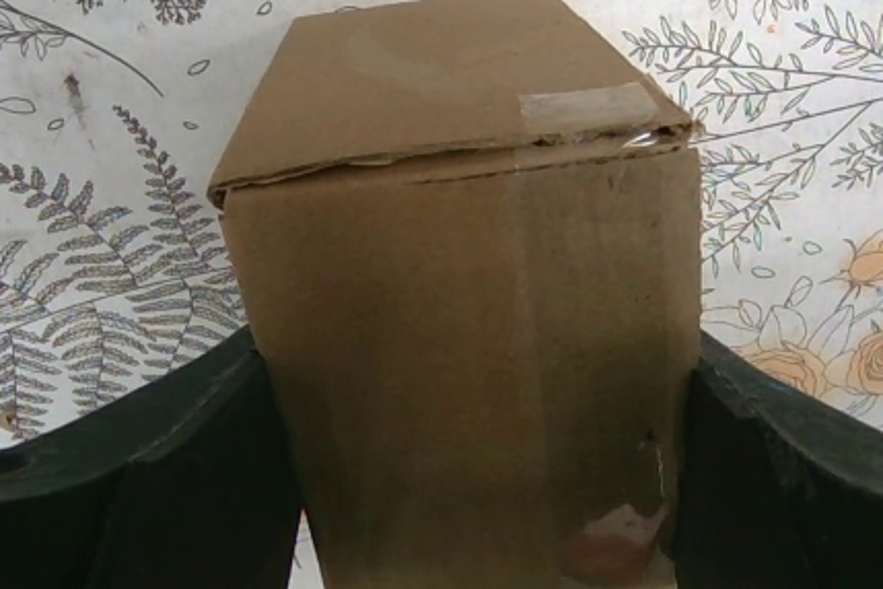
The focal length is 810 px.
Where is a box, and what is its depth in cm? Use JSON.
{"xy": [455, 188], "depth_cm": 10.1}
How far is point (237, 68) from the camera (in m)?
0.190
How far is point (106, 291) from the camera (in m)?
0.211
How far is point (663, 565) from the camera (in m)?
0.128
